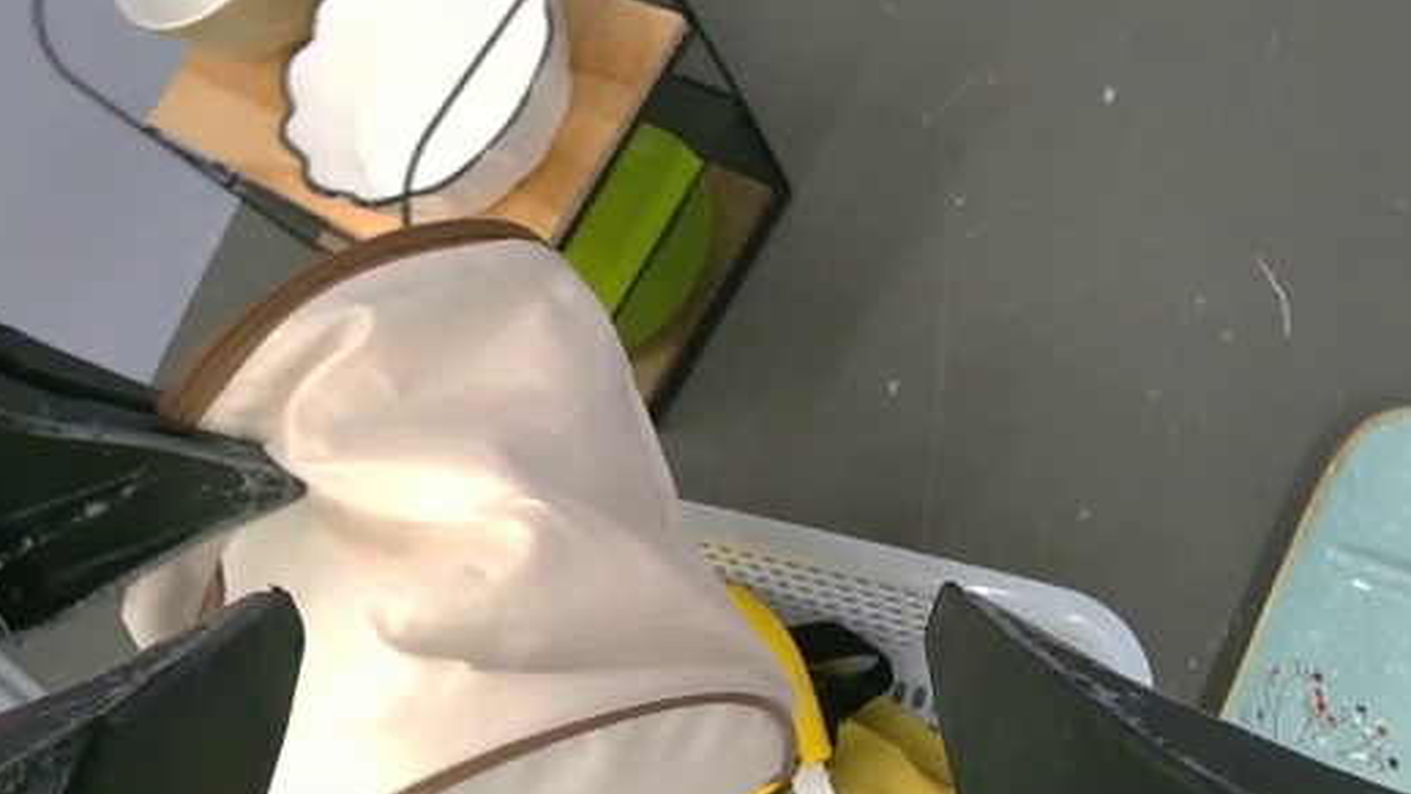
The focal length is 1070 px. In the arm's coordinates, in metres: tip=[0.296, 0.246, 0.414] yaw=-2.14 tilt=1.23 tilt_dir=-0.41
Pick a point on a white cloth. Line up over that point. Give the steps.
White cloth: at (539, 688)
Spot straight below the gripper: (960, 757)
Error right in the picture ≈ -0.049 m
Error up in the picture ≈ -0.001 m
Picture right, in the arm's axes = (cos(yaw), sin(yaw)) = (cos(-2.14), sin(-2.14)) = (-0.539, -0.842)
Picture up, in the arm's axes = (-sin(yaw), cos(yaw)) = (0.842, -0.539)
Move = error right × picture right + error up × picture up = -0.049 × (-0.539, -0.842) + (-0.001) × (0.842, -0.539) = (0.026, 0.042) m
New position = tip + move = (0.296, 0.246) + (0.026, 0.042) = (0.322, 0.288) m
Distance to move = √(0.026² + 0.042²) = 0.049 m
Lined up before moving (within 0.02 m)? 0.049 ≥ 0.02, so no
